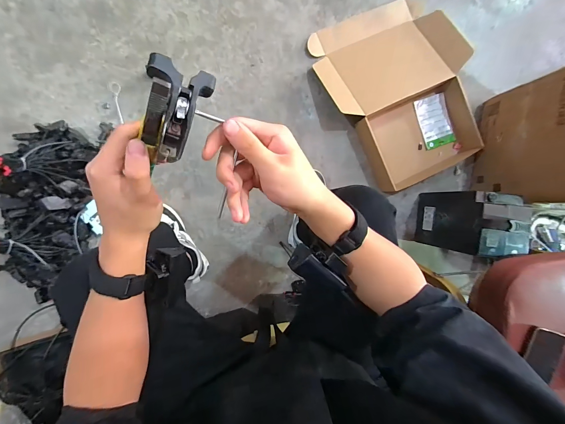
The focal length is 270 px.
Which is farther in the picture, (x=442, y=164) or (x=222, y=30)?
(x=442, y=164)

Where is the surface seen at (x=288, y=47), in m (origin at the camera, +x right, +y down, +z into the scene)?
(0.019, -0.544, 0.885)

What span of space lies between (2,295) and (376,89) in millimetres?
1359

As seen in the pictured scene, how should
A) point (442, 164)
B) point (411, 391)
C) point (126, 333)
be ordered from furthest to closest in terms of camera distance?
point (442, 164), point (126, 333), point (411, 391)

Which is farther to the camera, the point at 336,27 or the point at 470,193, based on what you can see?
the point at 336,27

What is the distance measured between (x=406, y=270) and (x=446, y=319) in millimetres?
65

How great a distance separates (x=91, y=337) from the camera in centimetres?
29.9

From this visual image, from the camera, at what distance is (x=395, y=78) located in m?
0.873

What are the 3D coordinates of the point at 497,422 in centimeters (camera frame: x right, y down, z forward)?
(18.3, 17.8, 22.8)

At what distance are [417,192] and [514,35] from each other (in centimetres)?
71.8

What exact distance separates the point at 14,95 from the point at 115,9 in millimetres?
393

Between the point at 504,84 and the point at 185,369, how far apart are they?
1365 millimetres

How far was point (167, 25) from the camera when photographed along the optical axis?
0.837 meters

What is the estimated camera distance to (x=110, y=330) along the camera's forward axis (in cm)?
30.1

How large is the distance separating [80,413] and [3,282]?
2.756 ft

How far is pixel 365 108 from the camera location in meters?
0.907

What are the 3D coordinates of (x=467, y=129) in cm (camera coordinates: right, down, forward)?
(67.0, -29.8, 97.0)

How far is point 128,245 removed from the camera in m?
0.281

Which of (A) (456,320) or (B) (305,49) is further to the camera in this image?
(B) (305,49)

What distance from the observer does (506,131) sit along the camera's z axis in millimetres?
862

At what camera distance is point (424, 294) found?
33.3 centimetres

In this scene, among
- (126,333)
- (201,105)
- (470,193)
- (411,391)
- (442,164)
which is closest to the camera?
(411,391)

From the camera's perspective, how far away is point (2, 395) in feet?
2.299
